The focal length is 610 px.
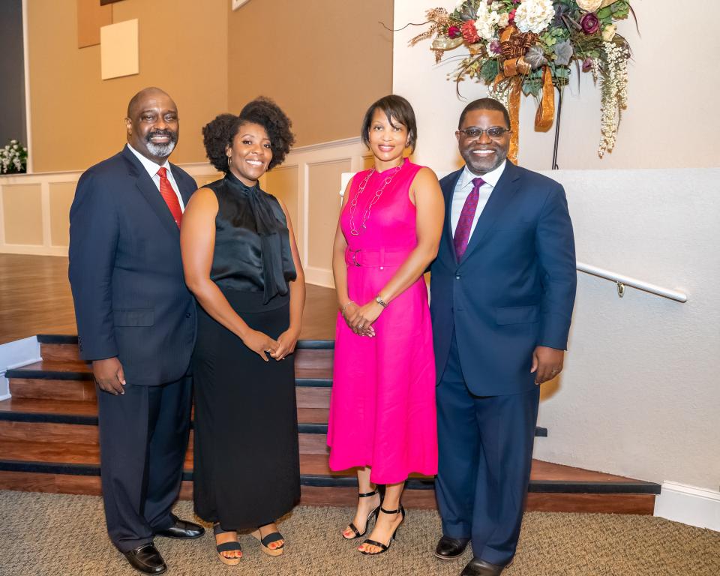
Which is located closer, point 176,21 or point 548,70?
point 548,70

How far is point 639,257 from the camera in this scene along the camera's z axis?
268 centimetres

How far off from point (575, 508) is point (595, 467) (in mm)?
227

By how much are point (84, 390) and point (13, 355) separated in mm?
511

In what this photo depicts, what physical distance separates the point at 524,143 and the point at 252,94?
4047 millimetres

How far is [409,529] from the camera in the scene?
2.60 meters

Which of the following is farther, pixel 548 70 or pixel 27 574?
pixel 548 70

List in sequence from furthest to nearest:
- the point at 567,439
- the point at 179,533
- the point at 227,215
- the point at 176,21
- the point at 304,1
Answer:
the point at 176,21
the point at 304,1
the point at 567,439
the point at 179,533
the point at 227,215

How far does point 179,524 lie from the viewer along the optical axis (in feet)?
8.26

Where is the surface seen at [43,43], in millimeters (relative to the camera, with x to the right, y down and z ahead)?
(-4711, -3641, 9078)

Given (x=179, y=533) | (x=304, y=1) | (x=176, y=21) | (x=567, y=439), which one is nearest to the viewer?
(x=179, y=533)

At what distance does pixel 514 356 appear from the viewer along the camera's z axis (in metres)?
2.14

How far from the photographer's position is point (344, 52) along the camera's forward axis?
5332 mm

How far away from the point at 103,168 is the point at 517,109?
1.96 meters

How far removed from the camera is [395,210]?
2.16 m

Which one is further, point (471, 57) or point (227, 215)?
point (471, 57)

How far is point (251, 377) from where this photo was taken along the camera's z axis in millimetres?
2201

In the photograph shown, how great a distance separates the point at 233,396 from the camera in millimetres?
2191

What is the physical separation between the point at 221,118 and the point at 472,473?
1.63 m

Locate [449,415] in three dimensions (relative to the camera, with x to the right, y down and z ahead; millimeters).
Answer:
(341, 484, 2326)

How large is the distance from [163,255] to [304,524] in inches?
51.8

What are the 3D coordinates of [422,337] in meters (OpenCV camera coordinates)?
(0.23, 0.18, 2.23)

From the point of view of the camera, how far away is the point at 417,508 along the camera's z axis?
281 centimetres
